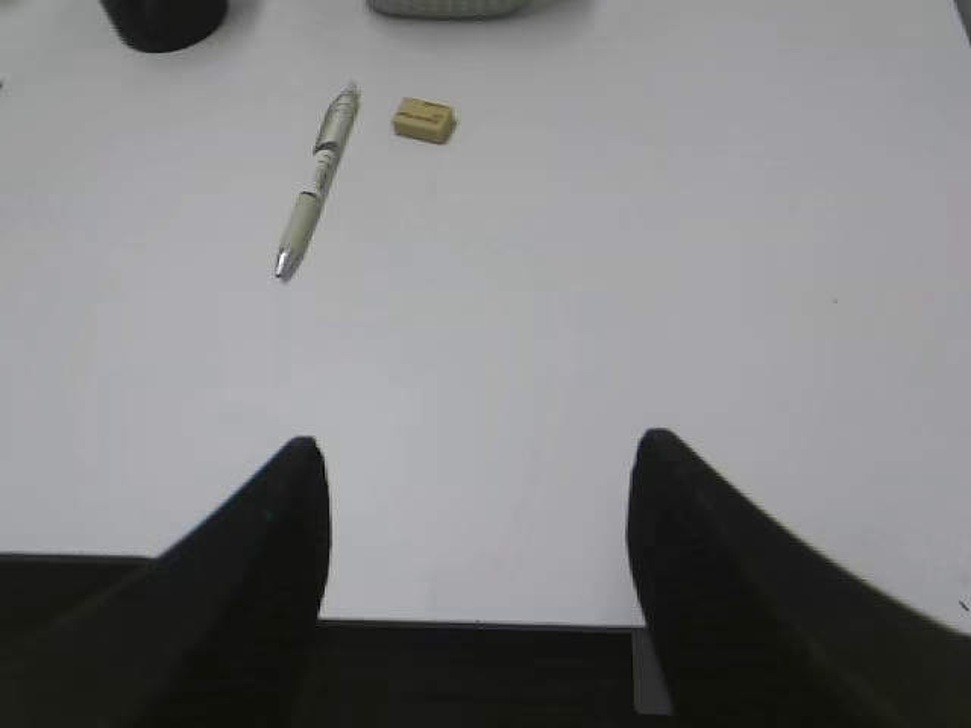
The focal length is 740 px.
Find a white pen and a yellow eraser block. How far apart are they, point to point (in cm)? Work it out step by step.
White pen: at (336, 129), depth ≈ 44.1 cm
Yellow eraser block: at (419, 120), depth ≈ 43.5 cm
Offset across the image ≈ 5.0 cm
Depth offset = 44.1 - 43.5 = 0.6 cm
Distance = sqrt(offset across the image^2 + depth offset^2) = sqrt(5.0^2 + 0.6^2) = 5.0 cm
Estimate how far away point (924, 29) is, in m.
0.458
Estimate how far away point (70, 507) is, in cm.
34.2
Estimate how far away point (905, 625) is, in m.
0.069
